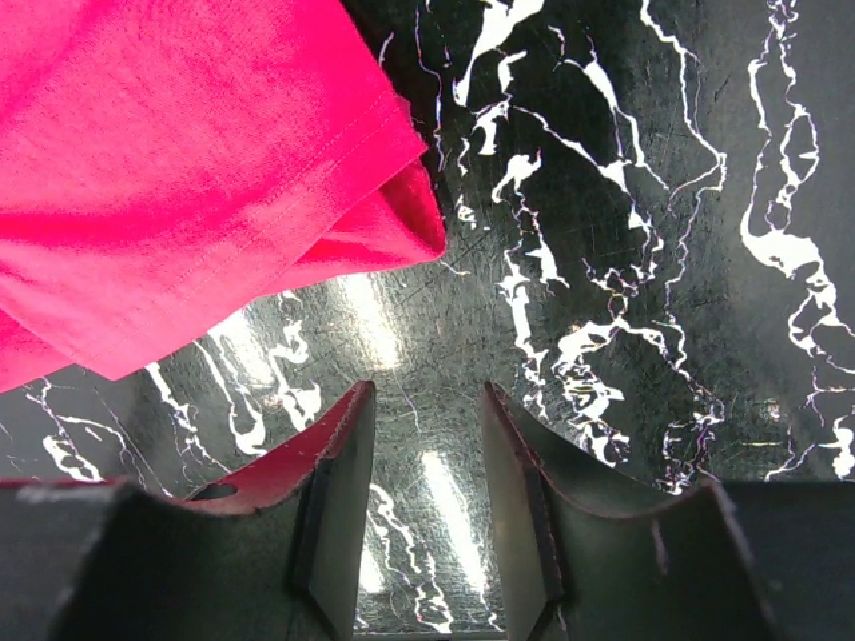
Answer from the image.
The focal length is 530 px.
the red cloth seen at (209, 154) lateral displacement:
Left 0.078m.
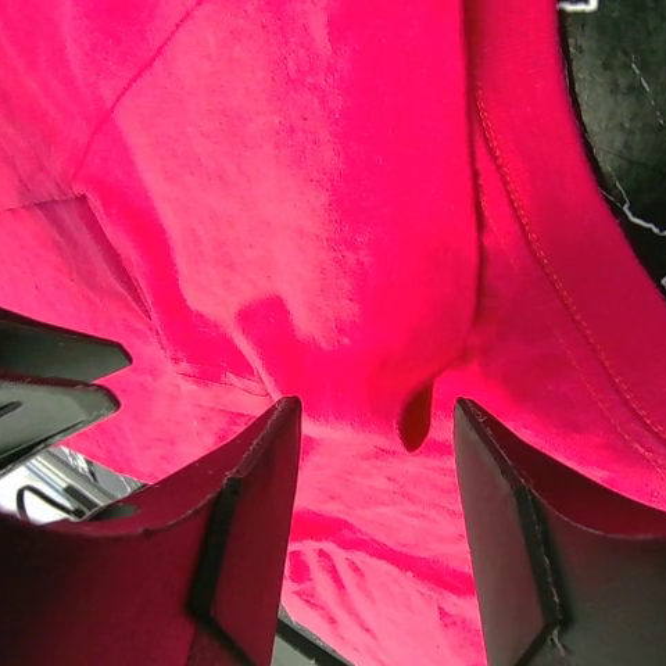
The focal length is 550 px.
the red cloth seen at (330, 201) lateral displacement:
Left 0.013m.
